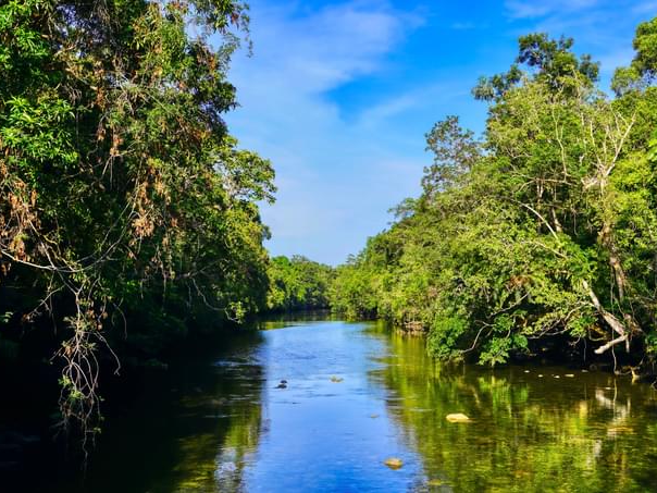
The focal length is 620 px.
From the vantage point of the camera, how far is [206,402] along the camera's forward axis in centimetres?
2619

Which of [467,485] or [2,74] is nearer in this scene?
[2,74]

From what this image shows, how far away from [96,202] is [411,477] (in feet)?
34.2

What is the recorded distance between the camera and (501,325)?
33.6 m

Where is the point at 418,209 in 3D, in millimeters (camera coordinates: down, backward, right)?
(-4521, -75975, 10969)

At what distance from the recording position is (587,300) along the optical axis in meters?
30.4

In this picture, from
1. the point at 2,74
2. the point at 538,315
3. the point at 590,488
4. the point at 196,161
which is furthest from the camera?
the point at 538,315

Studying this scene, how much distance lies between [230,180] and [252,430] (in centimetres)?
2417

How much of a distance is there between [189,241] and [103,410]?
8.36 meters

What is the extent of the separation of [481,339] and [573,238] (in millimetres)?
8541

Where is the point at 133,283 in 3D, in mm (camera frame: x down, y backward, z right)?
(1064, -17795, -5616)

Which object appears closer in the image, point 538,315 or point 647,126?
point 647,126

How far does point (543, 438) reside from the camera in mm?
19466

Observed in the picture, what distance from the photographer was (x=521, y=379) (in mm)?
31964

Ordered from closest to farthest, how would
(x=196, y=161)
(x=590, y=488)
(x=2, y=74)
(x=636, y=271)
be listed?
(x=2, y=74)
(x=590, y=488)
(x=196, y=161)
(x=636, y=271)

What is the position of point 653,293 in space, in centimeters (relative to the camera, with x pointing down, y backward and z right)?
(194, -2579, 1343)

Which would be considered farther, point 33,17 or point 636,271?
point 636,271

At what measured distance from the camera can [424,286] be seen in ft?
165

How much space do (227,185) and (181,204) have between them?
21662 millimetres

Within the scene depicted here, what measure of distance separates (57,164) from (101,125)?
1386 mm

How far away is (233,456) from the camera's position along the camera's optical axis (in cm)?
1774

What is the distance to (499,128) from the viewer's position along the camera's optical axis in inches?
1362

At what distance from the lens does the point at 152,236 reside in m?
18.1
